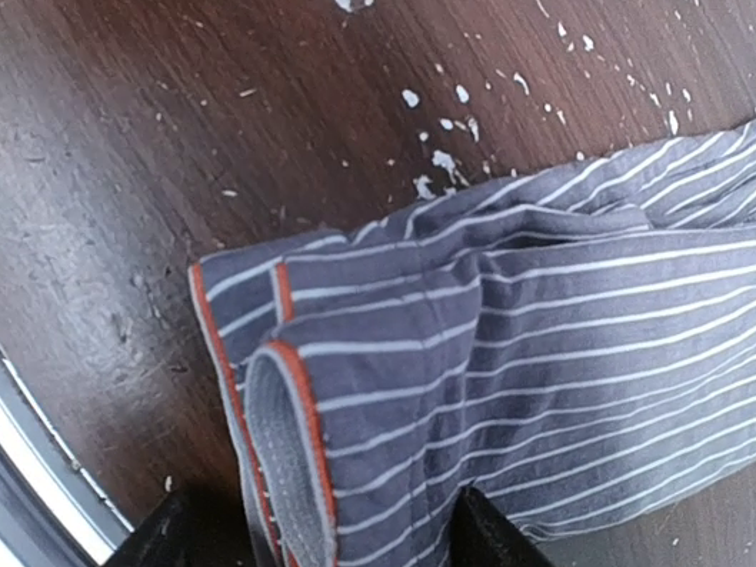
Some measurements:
Verify: TCP axis passes within 20 mm of the striped cloth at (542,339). True or false?
false
What forward distance along the approach axis separates the fingertips from the striped cloth? Use millimeters. Number only.
16
